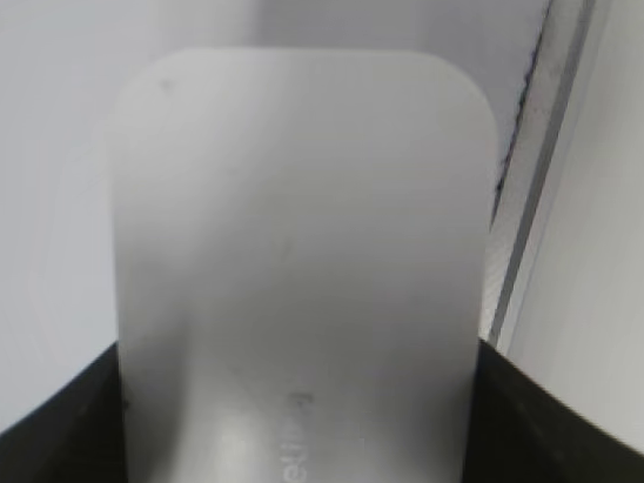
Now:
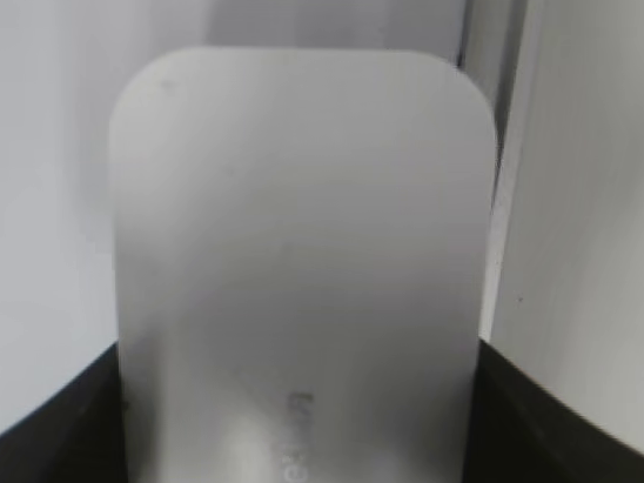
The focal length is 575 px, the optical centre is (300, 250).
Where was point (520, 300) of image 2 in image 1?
hidden
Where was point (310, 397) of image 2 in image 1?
moved
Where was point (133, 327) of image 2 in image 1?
moved
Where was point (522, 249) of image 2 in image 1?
hidden
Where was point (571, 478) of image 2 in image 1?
on the gripper
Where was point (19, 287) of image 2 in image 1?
hidden
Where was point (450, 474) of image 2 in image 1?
moved
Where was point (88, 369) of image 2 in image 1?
on the gripper
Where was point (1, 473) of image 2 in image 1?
on the gripper
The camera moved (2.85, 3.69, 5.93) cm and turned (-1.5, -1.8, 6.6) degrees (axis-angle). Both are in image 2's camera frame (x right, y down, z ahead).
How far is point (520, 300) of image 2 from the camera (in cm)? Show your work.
Match in image 1: hidden, so can't triangulate
Estimated depth ~ 17.1 cm
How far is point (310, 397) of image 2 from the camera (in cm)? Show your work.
Match in image 1: it moved, so can't triangulate
Estimated depth ~ 10.1 cm
